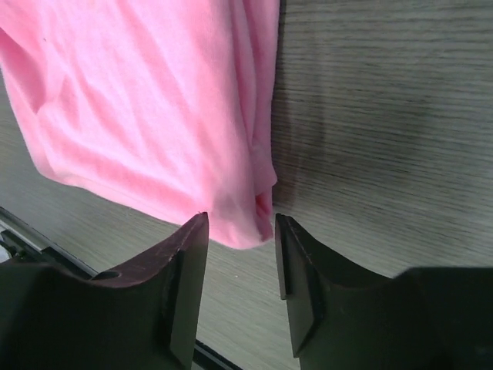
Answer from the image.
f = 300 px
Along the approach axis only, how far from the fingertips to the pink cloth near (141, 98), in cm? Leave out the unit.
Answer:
4.0
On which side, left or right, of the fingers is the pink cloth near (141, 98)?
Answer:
left
